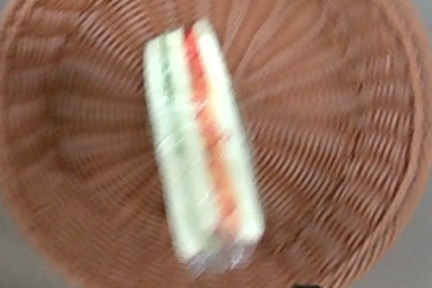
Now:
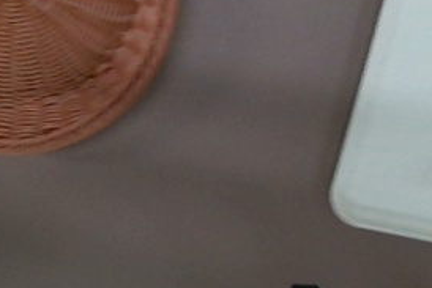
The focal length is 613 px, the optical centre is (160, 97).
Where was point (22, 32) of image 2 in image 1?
hidden
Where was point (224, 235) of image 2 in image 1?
out of view
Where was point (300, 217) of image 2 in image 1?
out of view
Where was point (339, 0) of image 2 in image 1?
out of view
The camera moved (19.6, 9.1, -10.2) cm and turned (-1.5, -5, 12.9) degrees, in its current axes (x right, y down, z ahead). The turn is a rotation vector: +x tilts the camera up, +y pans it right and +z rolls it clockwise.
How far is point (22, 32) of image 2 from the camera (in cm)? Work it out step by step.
In image 1: hidden, so can't triangulate
Depth ≈ 54.2 cm
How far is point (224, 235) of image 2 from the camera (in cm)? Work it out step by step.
In image 1: out of view, so can't triangulate
Depth ≈ 58.9 cm
